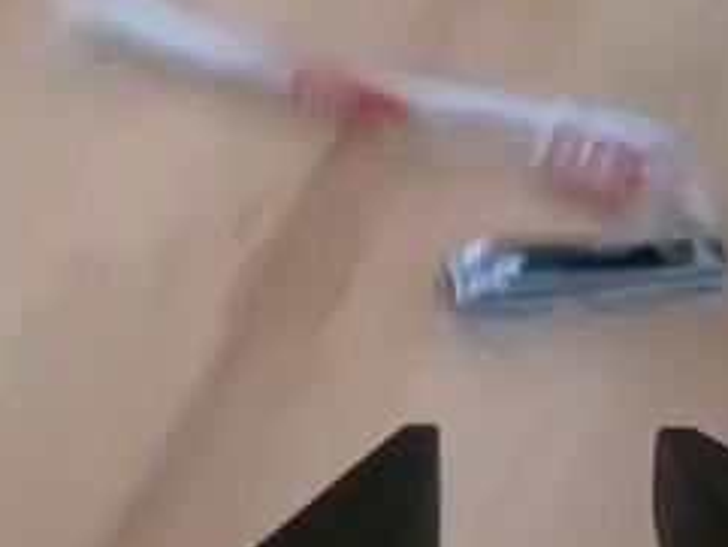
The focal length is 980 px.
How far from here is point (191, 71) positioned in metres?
0.271

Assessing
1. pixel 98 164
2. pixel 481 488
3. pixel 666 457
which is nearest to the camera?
pixel 666 457

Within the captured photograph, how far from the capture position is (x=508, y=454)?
233mm

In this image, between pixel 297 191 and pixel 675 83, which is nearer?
pixel 297 191

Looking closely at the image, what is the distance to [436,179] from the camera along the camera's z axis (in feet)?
0.861

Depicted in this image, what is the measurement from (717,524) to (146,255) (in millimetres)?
189

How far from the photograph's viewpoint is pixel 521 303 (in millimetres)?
240

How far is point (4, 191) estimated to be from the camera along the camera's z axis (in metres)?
0.253

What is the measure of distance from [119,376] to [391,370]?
0.064 meters

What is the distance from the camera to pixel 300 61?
0.274 m

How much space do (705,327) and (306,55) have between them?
13.1cm

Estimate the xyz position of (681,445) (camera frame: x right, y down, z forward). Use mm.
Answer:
(32, 17, 96)

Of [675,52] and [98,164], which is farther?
[675,52]

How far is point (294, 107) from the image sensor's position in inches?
10.57

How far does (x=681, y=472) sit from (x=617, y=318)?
162 millimetres

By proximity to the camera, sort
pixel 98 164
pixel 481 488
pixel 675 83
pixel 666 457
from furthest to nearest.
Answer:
pixel 675 83
pixel 98 164
pixel 481 488
pixel 666 457

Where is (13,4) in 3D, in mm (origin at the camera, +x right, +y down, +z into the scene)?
(-93, -72, 275)

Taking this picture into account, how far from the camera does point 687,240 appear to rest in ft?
0.827

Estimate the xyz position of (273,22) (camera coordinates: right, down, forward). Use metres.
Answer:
(-0.024, -0.070, 0.279)

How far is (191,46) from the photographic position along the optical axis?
0.894 feet

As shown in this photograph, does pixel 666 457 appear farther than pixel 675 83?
No

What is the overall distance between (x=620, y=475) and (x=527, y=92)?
4.35 inches

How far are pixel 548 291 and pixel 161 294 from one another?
9.5 cm
